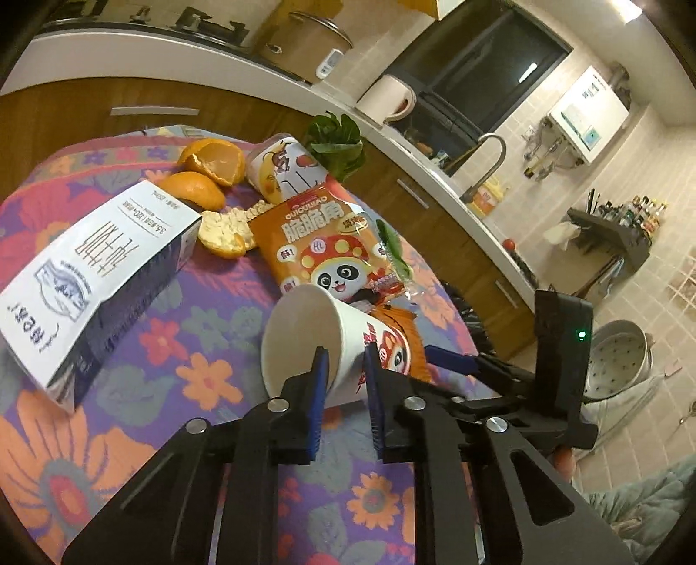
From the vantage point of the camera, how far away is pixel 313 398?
0.082 meters

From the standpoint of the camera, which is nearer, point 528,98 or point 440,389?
point 440,389

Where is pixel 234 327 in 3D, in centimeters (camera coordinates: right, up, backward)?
(-7.2, -2.5, -15.7)

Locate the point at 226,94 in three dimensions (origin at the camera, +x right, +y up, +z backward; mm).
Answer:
(-186, 296, -298)

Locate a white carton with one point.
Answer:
[96,261]

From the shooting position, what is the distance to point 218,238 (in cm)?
17.2

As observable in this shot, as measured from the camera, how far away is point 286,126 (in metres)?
0.500

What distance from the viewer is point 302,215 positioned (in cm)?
19.7

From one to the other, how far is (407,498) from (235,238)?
0.226 m

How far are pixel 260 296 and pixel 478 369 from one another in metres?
0.208

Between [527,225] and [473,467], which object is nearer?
[473,467]

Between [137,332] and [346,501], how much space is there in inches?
6.03

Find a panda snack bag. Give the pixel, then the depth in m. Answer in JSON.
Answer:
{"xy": [322, 235], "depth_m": 0.196}

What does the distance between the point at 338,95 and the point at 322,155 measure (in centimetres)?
119.0

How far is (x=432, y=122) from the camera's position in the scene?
1.251 m

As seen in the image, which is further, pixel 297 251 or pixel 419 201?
pixel 419 201

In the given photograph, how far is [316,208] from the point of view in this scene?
0.649 feet

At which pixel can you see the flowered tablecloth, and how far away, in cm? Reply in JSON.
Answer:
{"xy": [183, 348], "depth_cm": 12.6}

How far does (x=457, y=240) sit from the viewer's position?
0.877 meters

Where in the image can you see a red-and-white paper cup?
(383, 343)

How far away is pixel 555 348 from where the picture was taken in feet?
0.463
